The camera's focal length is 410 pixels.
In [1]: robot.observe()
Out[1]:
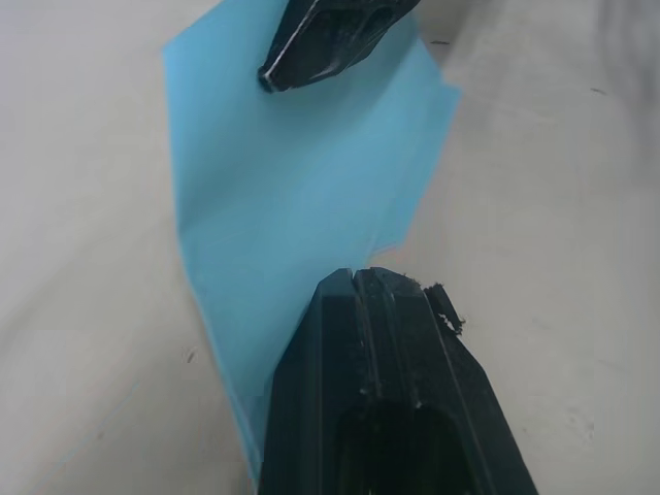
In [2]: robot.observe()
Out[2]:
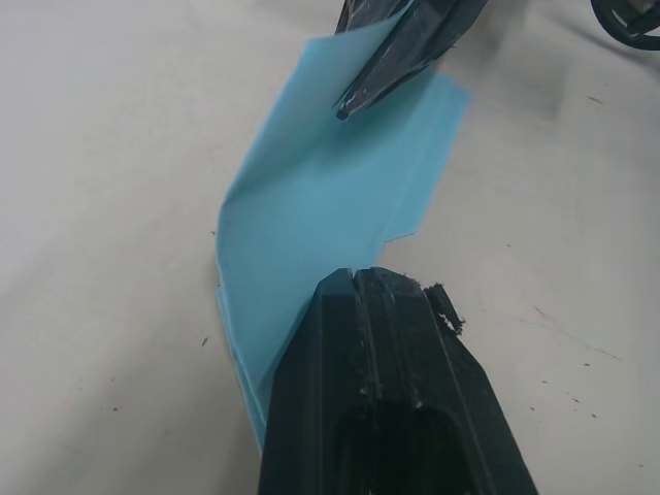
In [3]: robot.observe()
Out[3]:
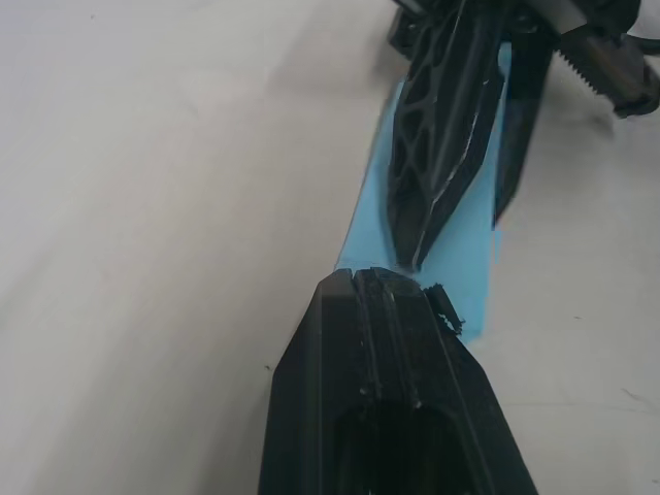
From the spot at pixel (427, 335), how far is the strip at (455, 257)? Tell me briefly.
approx 4.3 centimetres
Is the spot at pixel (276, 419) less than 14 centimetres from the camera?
yes
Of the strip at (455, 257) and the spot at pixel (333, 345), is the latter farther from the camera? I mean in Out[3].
no
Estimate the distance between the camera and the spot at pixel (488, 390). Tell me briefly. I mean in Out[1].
It's roughly 6.1 centimetres from the lens.
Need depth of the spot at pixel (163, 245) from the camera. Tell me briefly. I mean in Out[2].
Depth: 10.2 centimetres.
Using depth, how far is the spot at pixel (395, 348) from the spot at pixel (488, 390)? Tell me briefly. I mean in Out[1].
It comes to 1.5 centimetres.
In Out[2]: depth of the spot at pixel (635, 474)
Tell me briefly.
Looks like 9.2 centimetres.
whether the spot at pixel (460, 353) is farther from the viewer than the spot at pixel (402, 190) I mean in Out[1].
no
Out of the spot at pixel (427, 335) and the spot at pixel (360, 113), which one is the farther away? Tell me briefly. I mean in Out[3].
the spot at pixel (360, 113)
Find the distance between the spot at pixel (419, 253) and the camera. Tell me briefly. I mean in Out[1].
11.4 centimetres or so.
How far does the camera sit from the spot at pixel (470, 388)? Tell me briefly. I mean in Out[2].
I'd say 6.1 centimetres.
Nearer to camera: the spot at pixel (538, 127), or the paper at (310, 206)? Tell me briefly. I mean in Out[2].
The paper at (310, 206) is nearer.
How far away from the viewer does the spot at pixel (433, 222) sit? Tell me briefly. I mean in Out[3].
Roughly 9.2 centimetres from the viewpoint.
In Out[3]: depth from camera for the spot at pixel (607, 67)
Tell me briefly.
It's about 11.3 centimetres away.
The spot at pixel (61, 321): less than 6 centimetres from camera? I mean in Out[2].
no
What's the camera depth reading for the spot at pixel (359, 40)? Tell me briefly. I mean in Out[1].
Depth: 9.4 centimetres.
